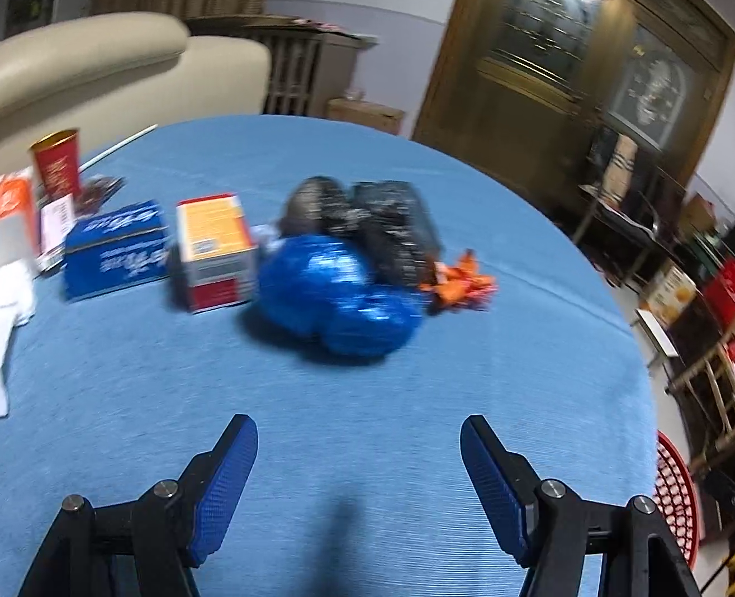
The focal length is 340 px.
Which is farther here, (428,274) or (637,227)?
(637,227)

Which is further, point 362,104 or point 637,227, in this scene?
point 362,104

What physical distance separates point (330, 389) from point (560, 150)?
8.955 ft

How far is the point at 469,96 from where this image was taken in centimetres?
213.3

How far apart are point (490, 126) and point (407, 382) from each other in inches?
101.80

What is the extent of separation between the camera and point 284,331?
9.05 inches

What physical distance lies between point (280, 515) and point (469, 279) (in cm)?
23.2

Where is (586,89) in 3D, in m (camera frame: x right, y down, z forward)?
(1.589, -1.568, 1.789)

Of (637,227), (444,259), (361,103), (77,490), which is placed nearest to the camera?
(77,490)

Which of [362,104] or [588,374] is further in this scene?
[362,104]

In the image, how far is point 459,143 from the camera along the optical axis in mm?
2387

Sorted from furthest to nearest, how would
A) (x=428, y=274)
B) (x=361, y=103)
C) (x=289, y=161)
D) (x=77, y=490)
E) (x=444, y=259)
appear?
(x=361, y=103) > (x=289, y=161) > (x=444, y=259) > (x=428, y=274) > (x=77, y=490)

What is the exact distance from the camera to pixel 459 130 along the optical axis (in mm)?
2321

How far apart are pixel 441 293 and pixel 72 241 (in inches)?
11.66

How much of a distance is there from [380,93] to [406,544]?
2.68 metres

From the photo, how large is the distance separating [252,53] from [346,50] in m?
1.52

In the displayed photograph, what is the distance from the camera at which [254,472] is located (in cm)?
15.5

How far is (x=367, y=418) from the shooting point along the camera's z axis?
0.640 ft

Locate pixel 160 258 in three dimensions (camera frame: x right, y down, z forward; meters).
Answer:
(-0.159, -0.034, 0.231)

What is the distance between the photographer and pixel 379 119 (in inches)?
76.92

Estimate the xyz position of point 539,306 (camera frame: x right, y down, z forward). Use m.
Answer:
(0.180, 0.005, 0.330)

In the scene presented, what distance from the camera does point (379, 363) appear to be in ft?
0.75

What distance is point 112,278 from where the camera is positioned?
0.693ft
